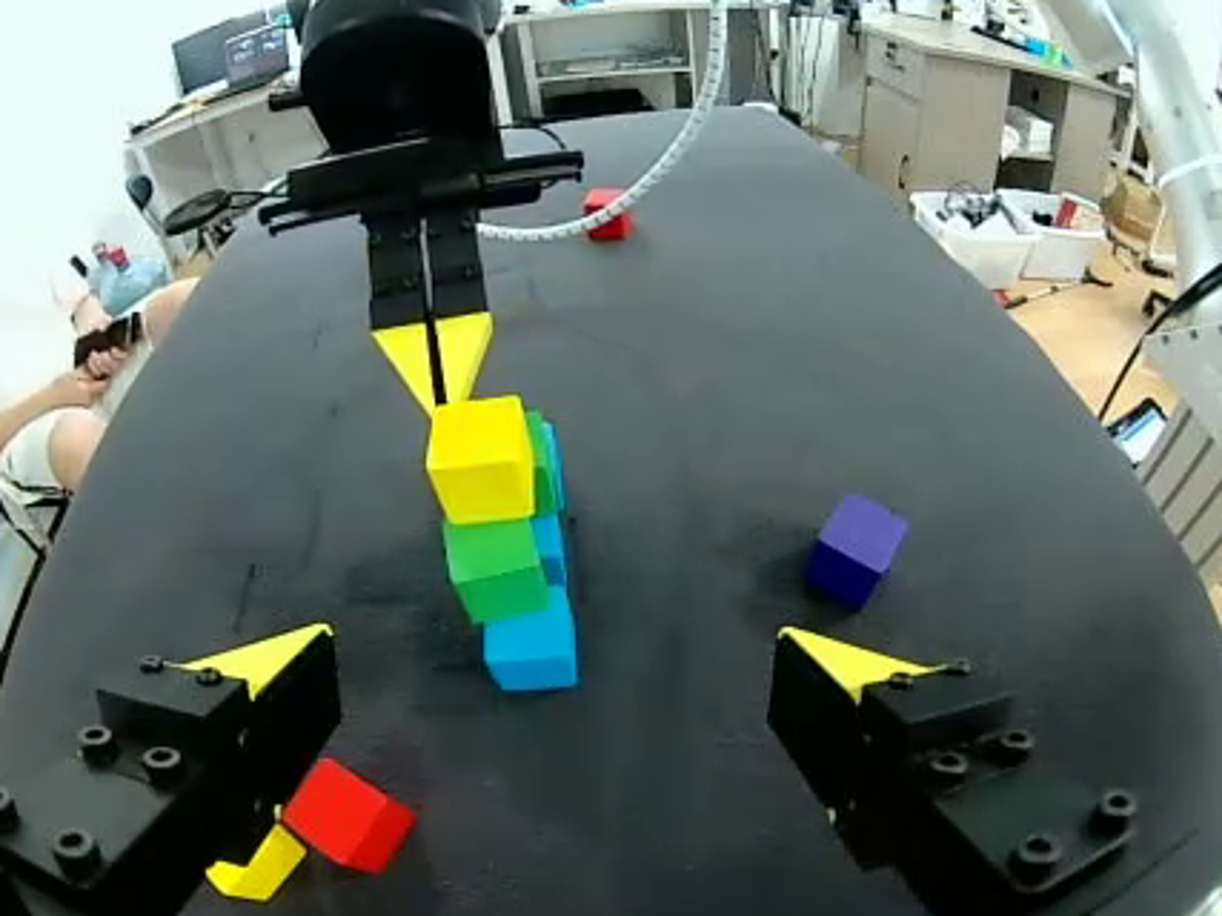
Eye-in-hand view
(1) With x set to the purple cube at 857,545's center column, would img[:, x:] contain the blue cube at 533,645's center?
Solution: No.
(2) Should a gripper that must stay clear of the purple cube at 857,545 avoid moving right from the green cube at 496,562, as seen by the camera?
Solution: Yes.
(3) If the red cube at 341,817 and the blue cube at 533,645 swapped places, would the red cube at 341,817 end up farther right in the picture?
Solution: Yes.
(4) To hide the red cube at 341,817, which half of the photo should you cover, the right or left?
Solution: Left.
